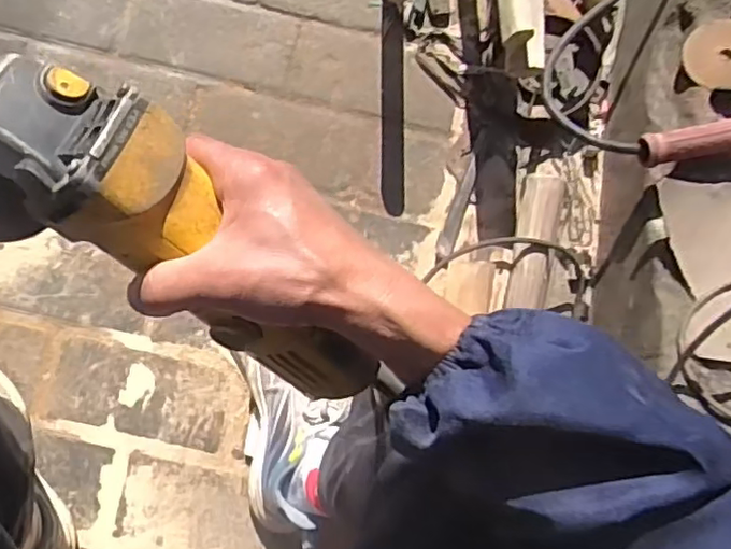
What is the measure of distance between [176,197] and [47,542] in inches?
22.55

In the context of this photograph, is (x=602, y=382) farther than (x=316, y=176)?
No

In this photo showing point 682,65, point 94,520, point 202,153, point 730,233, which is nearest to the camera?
point 202,153

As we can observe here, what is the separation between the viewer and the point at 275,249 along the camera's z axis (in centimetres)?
31.1

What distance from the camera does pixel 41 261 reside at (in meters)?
0.82

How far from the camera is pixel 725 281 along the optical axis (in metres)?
0.86

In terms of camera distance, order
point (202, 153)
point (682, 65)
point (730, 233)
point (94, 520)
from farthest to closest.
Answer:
point (682, 65)
point (730, 233)
point (94, 520)
point (202, 153)

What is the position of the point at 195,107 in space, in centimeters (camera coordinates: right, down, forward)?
(-24.1, -23.3, 90.6)

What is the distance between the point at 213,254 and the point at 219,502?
611 mm

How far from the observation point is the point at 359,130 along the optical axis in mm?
972

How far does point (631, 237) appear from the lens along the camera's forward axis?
948 mm

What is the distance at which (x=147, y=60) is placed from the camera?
2.977 feet

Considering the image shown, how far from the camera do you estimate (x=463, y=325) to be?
32.0 centimetres

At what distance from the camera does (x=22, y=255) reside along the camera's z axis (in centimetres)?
81.2

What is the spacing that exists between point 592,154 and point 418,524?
2.541 ft

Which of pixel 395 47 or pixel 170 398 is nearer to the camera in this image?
pixel 170 398

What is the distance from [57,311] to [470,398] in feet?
2.27

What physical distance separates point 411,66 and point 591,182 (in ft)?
0.99

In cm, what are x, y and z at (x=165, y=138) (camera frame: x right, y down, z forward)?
(-9.7, -6.5, 30.8)

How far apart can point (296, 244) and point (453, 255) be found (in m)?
0.65

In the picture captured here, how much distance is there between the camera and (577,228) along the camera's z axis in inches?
40.40

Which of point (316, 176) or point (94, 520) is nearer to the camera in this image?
point (94, 520)

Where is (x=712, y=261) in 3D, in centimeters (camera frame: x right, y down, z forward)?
(38.4, -1.4, 87.1)
